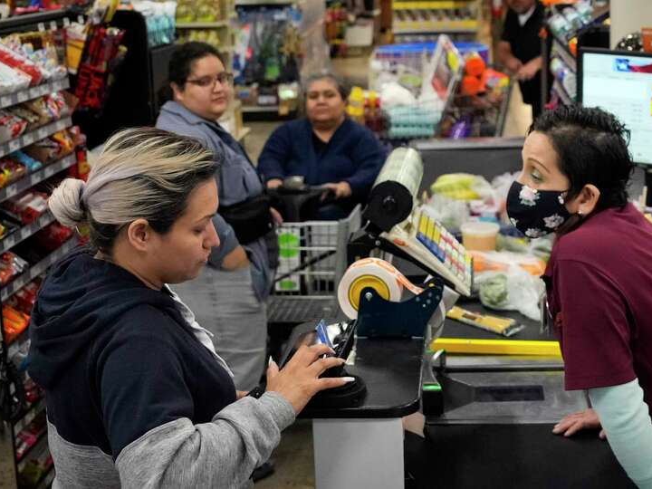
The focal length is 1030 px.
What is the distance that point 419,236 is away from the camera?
2762mm

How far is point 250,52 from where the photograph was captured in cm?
1058

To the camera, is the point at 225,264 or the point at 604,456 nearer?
the point at 604,456

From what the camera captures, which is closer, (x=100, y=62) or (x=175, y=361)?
(x=175, y=361)

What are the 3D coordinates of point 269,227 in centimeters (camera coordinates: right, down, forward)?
(-24, -7, 437)

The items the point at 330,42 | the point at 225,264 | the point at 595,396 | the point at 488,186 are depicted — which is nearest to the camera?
the point at 595,396

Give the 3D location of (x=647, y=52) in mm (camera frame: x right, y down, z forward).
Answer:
(1283, -770, 4064)

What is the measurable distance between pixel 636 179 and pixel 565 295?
2.60 m

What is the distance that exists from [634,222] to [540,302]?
1293mm

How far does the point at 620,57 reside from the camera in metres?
4.08

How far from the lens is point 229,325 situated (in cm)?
432

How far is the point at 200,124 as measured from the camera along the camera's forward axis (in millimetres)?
4159

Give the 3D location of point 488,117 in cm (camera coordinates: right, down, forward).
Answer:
(109, -86, 688)

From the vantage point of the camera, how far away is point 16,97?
14.0 ft

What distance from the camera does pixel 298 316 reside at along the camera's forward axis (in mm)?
4864

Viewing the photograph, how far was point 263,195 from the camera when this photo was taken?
436cm

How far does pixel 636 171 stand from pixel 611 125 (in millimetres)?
2316

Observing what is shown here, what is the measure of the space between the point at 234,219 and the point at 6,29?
1.57m

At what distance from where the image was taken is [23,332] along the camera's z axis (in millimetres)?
4170

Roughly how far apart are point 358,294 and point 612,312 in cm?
70

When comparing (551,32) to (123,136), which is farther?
(551,32)

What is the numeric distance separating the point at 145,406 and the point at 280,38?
9.13 meters

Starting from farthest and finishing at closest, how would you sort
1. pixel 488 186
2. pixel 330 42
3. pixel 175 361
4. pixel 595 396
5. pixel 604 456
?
pixel 330 42 > pixel 488 186 > pixel 604 456 > pixel 595 396 > pixel 175 361
